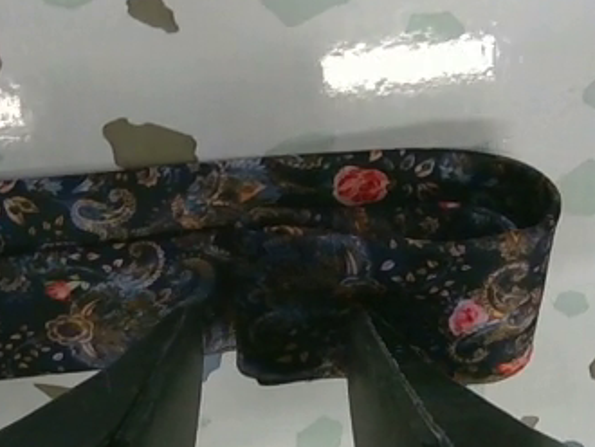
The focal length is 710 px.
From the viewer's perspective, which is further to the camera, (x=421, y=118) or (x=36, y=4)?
(x=421, y=118)

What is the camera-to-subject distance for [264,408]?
0.185 meters

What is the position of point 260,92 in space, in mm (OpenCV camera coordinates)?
(-8, -26, 144)

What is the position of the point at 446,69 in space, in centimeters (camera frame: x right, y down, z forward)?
(3.0, -3.2, 14.7)

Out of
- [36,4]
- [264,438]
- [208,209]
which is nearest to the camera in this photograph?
[36,4]

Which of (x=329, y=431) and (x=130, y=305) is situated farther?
(x=329, y=431)

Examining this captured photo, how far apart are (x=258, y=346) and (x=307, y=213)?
0.101ft

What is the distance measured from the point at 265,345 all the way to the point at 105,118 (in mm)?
58

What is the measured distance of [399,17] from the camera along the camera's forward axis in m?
0.141

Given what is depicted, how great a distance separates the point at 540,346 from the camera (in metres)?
0.187

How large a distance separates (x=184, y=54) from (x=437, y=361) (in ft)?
0.267

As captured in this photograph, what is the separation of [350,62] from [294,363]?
6.5 cm

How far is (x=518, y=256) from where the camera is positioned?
13.9 centimetres

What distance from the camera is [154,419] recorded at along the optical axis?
0.304ft

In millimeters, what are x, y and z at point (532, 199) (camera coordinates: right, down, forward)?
(49, -5, 149)

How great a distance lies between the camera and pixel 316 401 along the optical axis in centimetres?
18.6

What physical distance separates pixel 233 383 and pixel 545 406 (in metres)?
0.088

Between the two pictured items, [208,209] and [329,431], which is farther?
[329,431]

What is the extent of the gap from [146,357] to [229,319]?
50 mm

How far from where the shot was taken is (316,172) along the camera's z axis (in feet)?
0.493

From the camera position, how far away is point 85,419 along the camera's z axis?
0.282 ft

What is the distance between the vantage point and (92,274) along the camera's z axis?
148 mm

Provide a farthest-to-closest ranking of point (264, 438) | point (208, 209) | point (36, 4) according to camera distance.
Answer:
point (264, 438) > point (208, 209) > point (36, 4)
